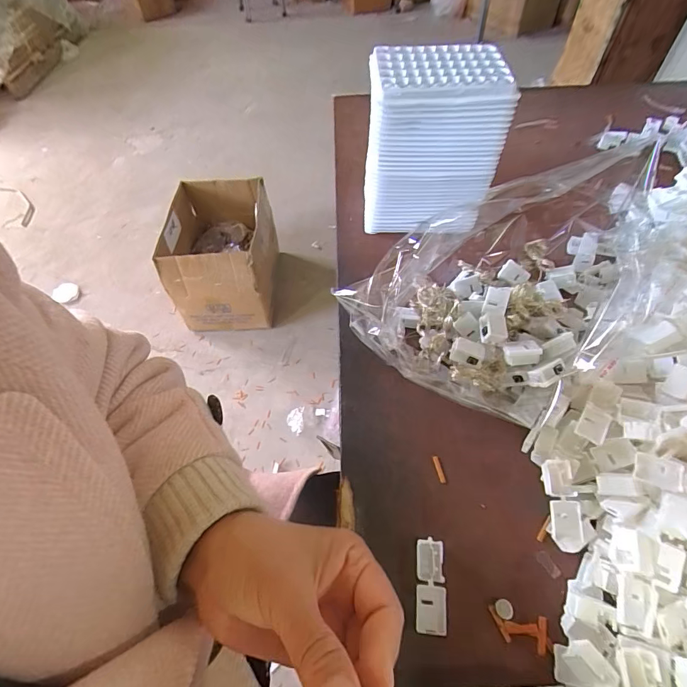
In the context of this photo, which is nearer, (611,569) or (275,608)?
(275,608)

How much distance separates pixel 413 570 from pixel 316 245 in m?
1.373

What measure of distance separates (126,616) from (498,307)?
13.03 inches

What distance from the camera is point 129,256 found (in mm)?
1573

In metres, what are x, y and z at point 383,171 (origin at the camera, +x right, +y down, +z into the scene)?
(0.043, -0.184, 0.426)

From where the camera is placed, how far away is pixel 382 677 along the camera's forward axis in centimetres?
16.4

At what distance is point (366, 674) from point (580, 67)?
5.206 feet

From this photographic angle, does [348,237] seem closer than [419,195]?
No

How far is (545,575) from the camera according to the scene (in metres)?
0.283

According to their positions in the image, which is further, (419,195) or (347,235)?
(347,235)

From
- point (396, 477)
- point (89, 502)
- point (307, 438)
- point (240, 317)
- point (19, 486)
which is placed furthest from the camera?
point (240, 317)

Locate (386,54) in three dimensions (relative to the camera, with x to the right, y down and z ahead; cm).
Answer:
(4.2, -28.2, 38.8)

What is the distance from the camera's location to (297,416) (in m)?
1.124

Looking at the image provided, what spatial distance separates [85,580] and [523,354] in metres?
0.314

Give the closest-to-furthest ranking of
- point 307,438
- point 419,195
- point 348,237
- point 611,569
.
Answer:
point 611,569
point 419,195
point 348,237
point 307,438

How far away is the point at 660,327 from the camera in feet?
1.098

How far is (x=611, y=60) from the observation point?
111.1 centimetres

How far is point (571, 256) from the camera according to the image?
46.3cm

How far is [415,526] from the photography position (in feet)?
0.989

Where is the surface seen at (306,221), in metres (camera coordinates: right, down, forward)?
(-0.152, -0.496, 1.620)

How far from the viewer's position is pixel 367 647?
0.175 metres

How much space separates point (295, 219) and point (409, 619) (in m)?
1.584

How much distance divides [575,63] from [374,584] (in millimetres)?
1561
